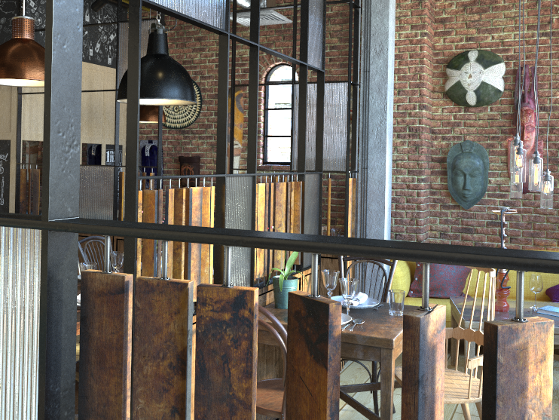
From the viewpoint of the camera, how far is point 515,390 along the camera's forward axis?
1.80 feet

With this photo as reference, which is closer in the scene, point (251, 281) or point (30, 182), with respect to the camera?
point (251, 281)

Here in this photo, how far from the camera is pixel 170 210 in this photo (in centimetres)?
269

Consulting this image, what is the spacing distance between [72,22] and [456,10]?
6.07m

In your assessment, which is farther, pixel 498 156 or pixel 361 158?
pixel 498 156

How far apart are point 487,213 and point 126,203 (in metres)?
4.56

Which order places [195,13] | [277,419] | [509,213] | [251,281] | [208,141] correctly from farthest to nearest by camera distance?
[208,141]
[509,213]
[277,419]
[251,281]
[195,13]

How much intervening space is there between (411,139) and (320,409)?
571 cm

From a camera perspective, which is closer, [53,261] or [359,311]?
[53,261]

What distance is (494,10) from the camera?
612cm

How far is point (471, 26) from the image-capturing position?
6.20 m

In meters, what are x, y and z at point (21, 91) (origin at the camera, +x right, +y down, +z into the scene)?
(-2.46, -1.12, 6.10)

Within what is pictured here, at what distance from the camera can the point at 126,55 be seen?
5597 millimetres

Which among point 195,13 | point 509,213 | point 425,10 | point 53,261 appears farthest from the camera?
point 425,10

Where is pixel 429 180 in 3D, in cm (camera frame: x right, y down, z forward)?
(139, -28, 636)

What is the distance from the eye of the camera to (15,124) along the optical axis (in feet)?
20.0

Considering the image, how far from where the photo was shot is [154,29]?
4149 mm

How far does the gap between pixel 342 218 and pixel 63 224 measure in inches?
242

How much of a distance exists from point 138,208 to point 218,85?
2.86ft

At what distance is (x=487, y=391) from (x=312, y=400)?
0.15m

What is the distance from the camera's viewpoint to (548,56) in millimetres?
5997

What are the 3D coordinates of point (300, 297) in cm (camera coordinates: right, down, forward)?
(2, 8, 62)

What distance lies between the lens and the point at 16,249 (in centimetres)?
74
